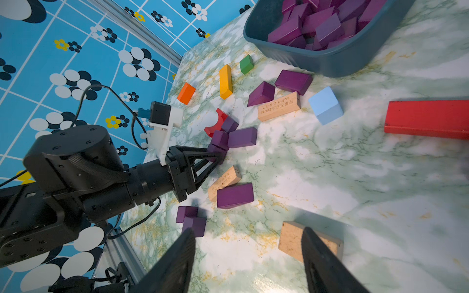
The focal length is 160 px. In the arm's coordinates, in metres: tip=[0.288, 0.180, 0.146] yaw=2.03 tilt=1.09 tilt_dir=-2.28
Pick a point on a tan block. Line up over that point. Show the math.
Tan block: at (289, 238)
Where the gripper would land: (315, 236)
Error right in the image ≈ -0.019 m
Error up in the image ≈ -0.002 m
Image right, in the arm's axes = (cos(yaw), sin(yaw)) = (cos(2.03), sin(2.03)) = (-0.443, 0.896)
Image up, in the arm's axes = (-sin(yaw), cos(yaw)) = (-0.896, -0.443)
Move = error right × image right + error up × image up = -0.019 × (-0.443, 0.896) + (-0.002) × (-0.896, -0.443) = (0.010, -0.016) m
New position = tip + move = (0.288, 0.180) + (0.010, -0.016) = (0.298, 0.164) m
Distance to move = √(0.010² + (-0.016)²) = 0.019 m
Already lined up (within 0.02 m)? 0.019 < 0.02, so yes
